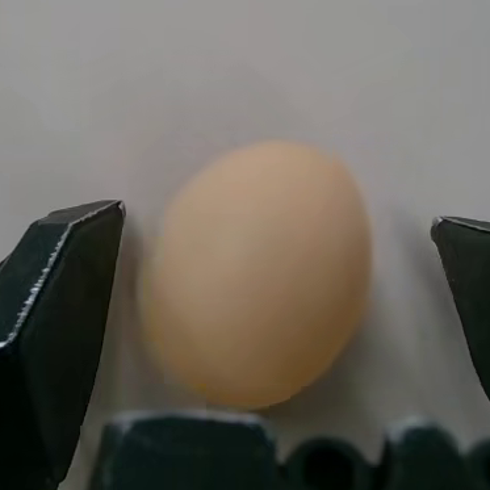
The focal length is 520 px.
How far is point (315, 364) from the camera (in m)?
0.085
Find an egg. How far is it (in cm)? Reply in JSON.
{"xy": [255, 280], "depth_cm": 7.9}
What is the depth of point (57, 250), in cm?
6.9
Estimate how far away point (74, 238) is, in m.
0.073
